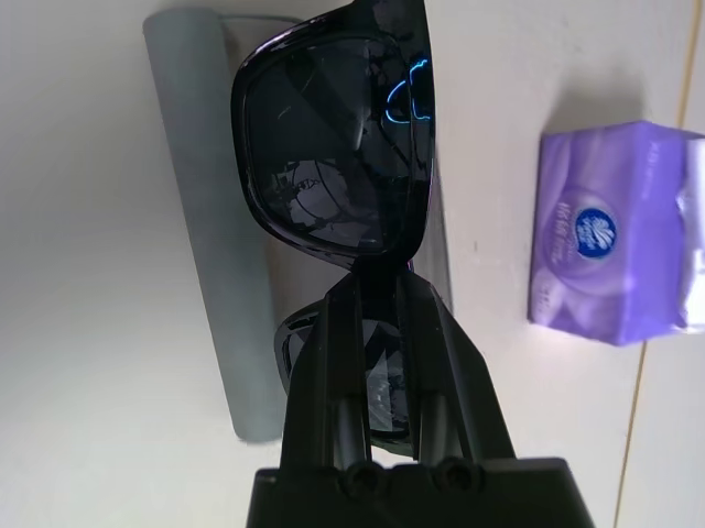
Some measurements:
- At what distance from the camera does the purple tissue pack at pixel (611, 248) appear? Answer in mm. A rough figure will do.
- 221 millimetres
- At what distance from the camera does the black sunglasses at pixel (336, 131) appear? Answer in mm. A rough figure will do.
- 112 millimetres
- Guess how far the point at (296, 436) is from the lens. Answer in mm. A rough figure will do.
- 75 millimetres
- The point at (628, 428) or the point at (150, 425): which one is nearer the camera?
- the point at (150, 425)
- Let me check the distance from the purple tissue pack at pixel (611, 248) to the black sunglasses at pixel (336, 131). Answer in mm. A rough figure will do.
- 179 millimetres
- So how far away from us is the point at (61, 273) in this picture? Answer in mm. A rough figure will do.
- 146 millimetres
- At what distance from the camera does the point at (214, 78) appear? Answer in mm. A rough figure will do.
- 138 millimetres
